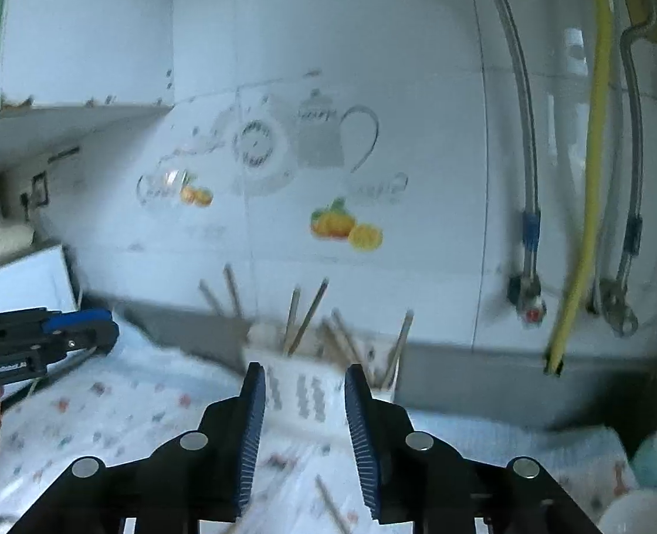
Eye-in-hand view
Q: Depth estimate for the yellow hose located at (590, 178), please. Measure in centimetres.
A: From the lens, the yellow hose located at (590, 178) is about 30.4 centimeters away.
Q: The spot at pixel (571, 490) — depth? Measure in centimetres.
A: The spot at pixel (571, 490) has a depth from the camera of 30.5 centimeters.
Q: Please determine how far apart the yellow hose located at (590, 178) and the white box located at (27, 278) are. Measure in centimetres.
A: The white box located at (27, 278) lies at a distance from the yellow hose located at (590, 178) of about 89.5 centimeters.
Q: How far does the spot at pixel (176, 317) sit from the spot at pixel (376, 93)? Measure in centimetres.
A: The distance of the spot at pixel (376, 93) from the spot at pixel (176, 317) is about 49.5 centimeters.
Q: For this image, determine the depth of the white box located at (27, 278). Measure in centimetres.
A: The estimated depth of the white box located at (27, 278) from the camera is 51.9 centimeters.
